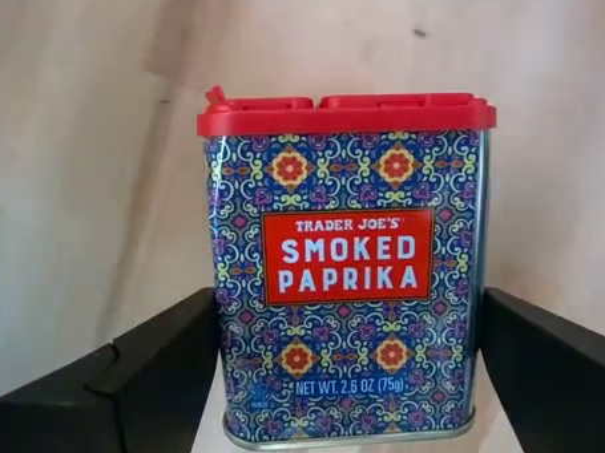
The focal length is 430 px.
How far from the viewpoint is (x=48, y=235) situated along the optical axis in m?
0.123

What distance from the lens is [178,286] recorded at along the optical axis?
5.06 inches

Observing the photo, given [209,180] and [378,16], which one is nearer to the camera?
[209,180]

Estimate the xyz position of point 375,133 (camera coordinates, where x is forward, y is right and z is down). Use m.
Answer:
(0.083, 0.014, -0.018)

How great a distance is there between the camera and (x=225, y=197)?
8.6 centimetres

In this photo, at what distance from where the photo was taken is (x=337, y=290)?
0.090 meters

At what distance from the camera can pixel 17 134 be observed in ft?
0.380

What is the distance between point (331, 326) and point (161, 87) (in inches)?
2.98

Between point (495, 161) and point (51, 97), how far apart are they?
0.122 m

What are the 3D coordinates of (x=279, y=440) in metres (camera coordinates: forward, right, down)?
(0.098, -0.005, 0.049)

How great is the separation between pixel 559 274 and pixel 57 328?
0.508 feet

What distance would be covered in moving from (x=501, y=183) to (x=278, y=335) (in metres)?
0.079

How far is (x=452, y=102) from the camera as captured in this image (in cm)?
8.4

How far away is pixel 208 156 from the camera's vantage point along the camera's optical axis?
8.7cm

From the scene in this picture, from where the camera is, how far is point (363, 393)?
9.6 cm

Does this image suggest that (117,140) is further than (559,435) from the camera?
Yes
